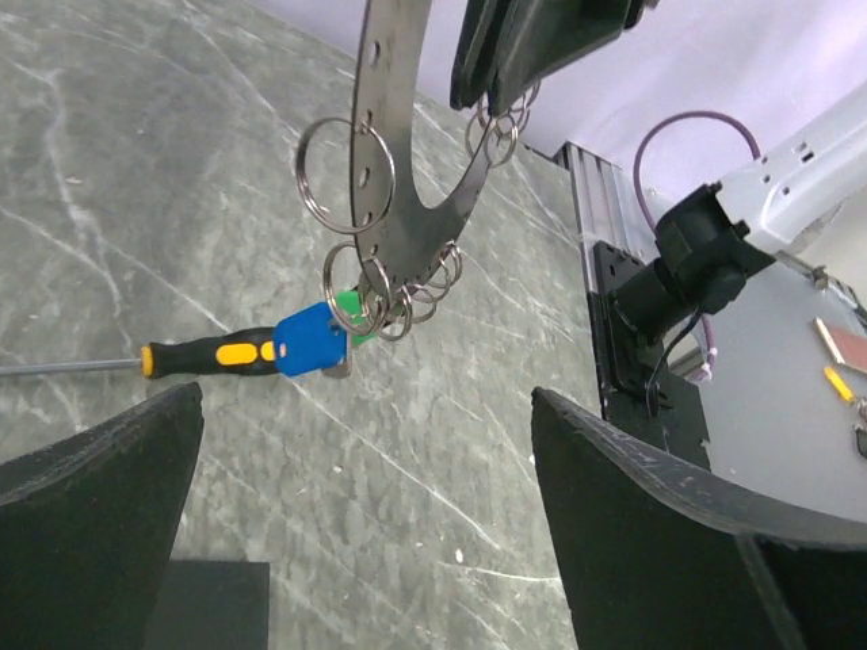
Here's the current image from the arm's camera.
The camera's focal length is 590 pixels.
[request] How far is it, along the gripper's heading, from the fingertips to the screwdriver seen at (209, 356)? A rough figure will do. Tell me briefly.
[reply] About 12 centimeters along the axis.
[request] The screwdriver seen at (209, 356), relative to the gripper: left side or right side? Tell me briefly.
[reply] From what I can see, left.
